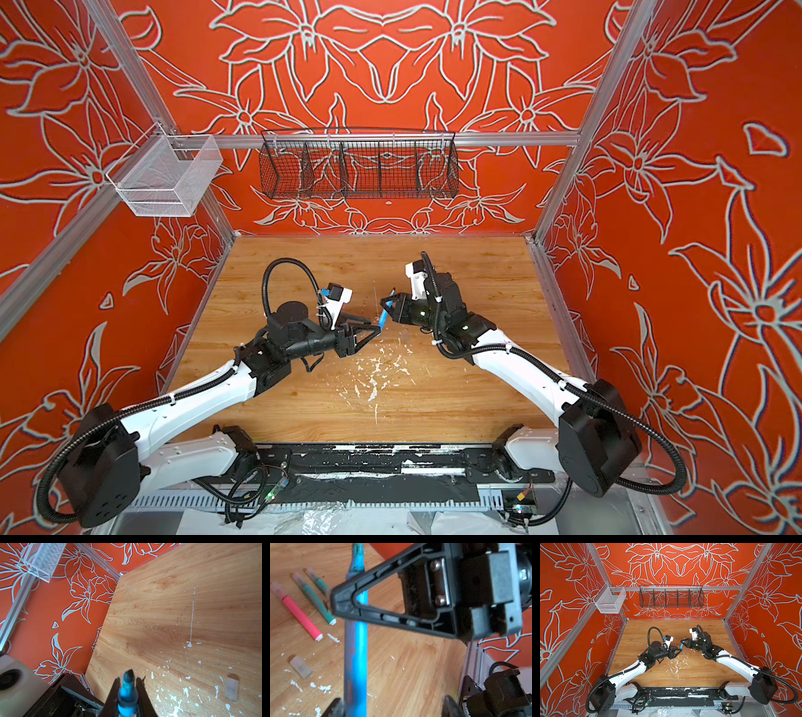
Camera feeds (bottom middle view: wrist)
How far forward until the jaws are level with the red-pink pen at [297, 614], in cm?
The red-pink pen at [297, 614]: 22.9 cm.
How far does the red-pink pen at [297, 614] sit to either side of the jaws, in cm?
16.6 cm left.
